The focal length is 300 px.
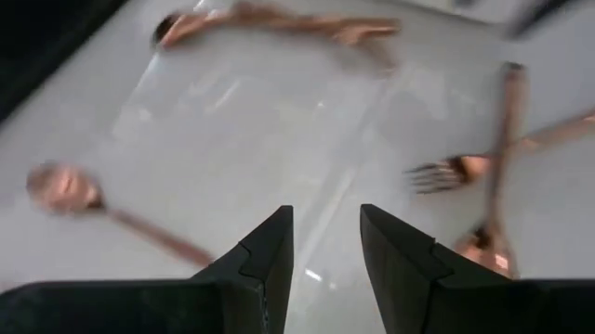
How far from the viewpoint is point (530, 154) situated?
0.676ft

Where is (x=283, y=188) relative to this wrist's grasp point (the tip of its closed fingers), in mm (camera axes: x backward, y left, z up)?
(-107, 22, 6)

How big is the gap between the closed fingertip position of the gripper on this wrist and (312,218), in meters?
0.10

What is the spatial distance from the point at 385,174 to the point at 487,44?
155 mm

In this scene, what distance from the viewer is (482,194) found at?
0.649ft

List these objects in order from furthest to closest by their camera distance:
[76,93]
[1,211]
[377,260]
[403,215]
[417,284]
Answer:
1. [76,93]
2. [1,211]
3. [403,215]
4. [377,260]
5. [417,284]

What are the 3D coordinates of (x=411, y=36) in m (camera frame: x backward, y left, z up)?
(-0.267, -0.099, 0.119)

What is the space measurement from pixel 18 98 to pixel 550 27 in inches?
19.19

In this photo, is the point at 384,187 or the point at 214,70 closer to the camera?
the point at 384,187

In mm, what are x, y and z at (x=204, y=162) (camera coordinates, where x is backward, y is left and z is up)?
(-234, 74, 6)

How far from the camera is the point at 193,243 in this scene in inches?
8.07

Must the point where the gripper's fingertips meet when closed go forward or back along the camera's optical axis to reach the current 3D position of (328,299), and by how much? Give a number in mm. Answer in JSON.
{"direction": "forward", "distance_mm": 70}

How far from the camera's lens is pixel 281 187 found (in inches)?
8.54

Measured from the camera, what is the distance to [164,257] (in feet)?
0.67

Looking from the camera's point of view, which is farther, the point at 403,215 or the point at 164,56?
the point at 164,56

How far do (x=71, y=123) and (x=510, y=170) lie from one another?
357mm

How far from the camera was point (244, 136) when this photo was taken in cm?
24.0

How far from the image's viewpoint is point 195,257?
0.658ft

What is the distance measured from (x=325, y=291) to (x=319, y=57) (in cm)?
19.4

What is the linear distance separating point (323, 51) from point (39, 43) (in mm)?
282

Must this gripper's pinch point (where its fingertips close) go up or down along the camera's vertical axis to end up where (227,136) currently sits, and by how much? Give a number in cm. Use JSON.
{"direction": "up", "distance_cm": 4.6}

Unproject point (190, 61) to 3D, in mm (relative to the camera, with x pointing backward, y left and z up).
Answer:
(-284, 104, 103)

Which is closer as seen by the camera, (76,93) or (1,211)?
(1,211)

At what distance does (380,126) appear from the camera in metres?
0.23

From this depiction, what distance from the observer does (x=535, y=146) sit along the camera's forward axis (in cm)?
20.8

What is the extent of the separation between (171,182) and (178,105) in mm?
75

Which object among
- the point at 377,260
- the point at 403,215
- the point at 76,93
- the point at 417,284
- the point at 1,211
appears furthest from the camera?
the point at 76,93
